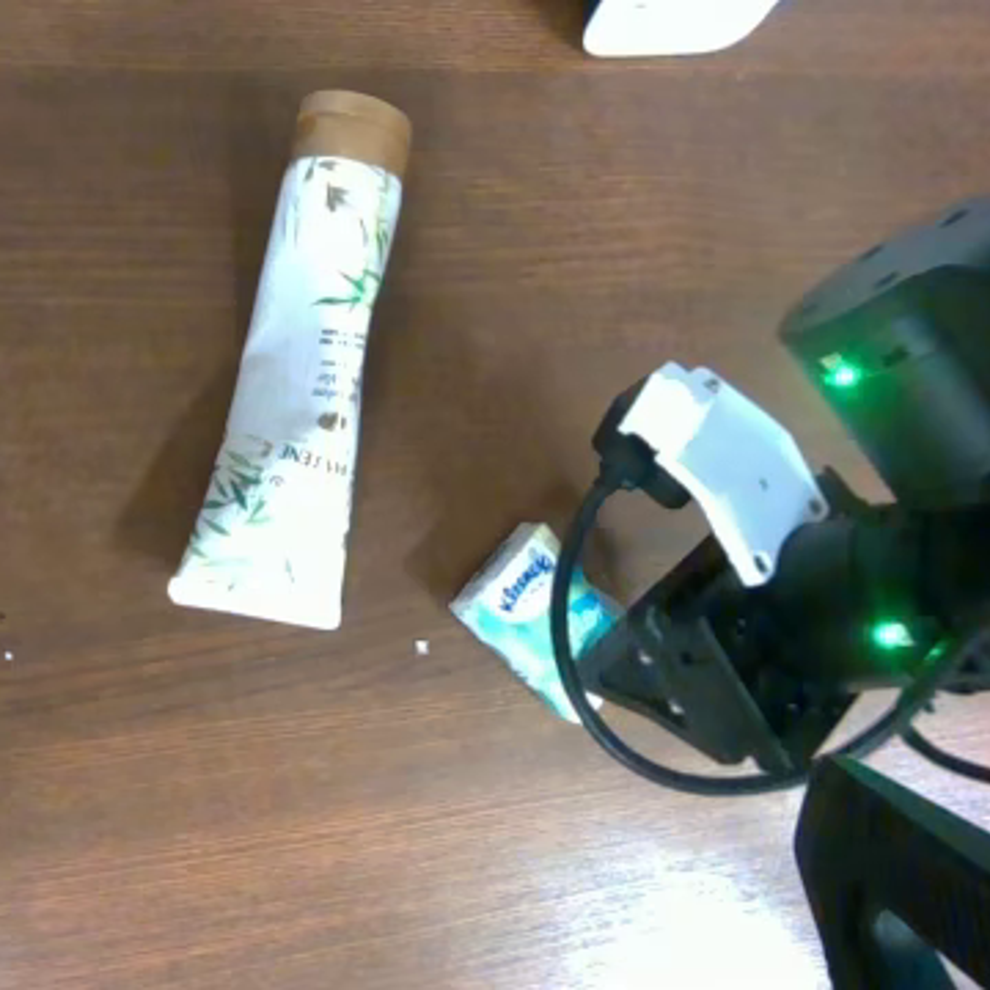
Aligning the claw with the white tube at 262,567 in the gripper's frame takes 0.041 m left and 0.109 m down.
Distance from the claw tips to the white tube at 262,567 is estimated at 0.262 m.
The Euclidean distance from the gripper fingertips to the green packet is 0.283 m.
